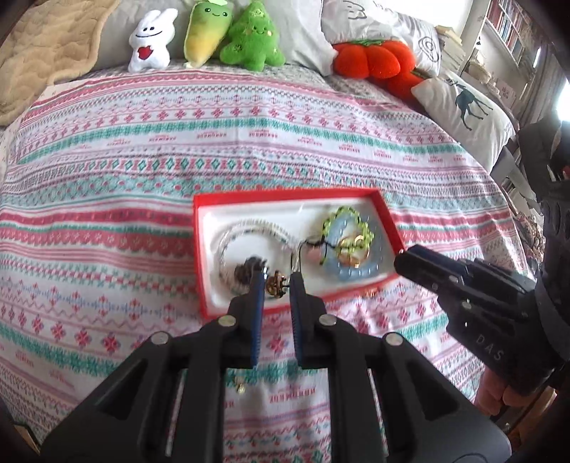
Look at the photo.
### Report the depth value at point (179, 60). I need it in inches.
15.7 inches, roughly.

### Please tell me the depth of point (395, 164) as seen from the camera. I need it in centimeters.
34.8 centimeters.

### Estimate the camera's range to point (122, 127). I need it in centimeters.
Depth: 24.8 centimeters.

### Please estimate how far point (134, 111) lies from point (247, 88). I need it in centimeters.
19.1 centimeters or so.

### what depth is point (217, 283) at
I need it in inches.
About 5.9 inches.

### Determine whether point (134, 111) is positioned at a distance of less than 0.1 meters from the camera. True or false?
False.

